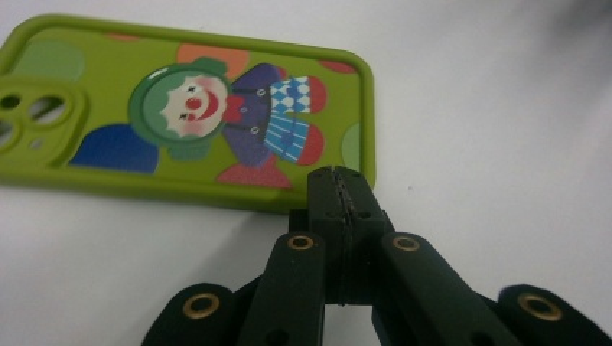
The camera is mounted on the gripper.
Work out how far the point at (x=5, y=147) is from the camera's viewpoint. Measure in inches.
The camera is 4.3 in from the point at (x=5, y=147).
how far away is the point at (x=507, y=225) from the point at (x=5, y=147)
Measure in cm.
Looks like 19.0 cm.
